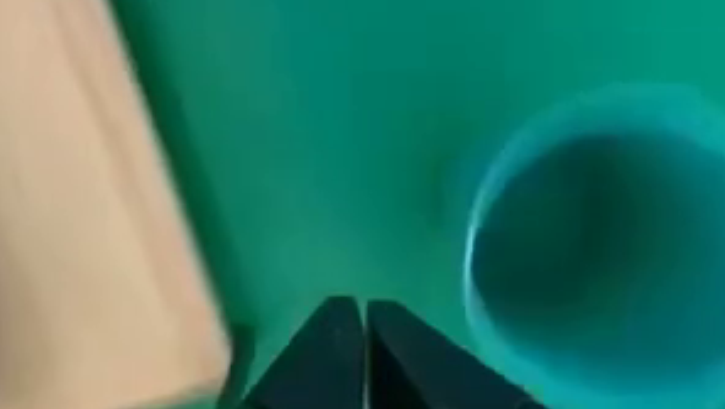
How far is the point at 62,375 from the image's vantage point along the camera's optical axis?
0.277 metres

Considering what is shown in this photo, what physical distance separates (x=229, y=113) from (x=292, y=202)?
0.044 metres

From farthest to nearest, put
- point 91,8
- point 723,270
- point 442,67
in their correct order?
point 442,67 → point 91,8 → point 723,270

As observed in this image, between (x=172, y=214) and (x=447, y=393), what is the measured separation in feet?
0.688

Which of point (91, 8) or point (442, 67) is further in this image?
point (442, 67)

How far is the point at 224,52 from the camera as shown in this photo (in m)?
0.314

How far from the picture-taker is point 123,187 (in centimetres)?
27.1

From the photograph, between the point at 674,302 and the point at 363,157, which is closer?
the point at 674,302

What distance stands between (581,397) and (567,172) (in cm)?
13.7

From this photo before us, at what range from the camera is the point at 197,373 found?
0.277 meters

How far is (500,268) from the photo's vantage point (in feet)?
1.065

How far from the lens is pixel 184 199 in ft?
1.049

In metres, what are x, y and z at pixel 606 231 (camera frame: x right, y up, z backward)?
(0.096, -0.011, -0.324)

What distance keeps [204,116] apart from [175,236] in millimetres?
64

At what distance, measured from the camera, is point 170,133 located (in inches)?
12.48

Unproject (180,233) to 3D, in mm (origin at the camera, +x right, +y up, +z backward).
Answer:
(-64, -10, -273)

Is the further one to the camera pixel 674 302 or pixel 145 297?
pixel 145 297

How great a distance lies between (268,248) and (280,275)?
0.012 m

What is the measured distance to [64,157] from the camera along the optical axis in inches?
10.62

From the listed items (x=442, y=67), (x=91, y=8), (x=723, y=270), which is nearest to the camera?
(x=723, y=270)

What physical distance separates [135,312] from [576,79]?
0.624 ft

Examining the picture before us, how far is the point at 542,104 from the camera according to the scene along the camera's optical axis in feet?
1.048

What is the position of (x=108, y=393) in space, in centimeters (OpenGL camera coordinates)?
(-9.0, -6.7, -27.8)
